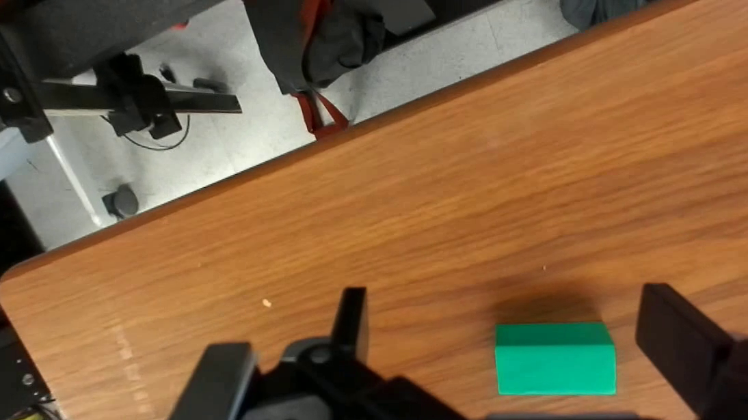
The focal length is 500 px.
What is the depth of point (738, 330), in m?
0.270
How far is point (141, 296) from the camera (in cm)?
32.6
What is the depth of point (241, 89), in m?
1.108
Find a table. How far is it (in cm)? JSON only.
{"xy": [422, 225], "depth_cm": 28.1}
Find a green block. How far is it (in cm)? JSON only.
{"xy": [556, 369], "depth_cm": 26.3}
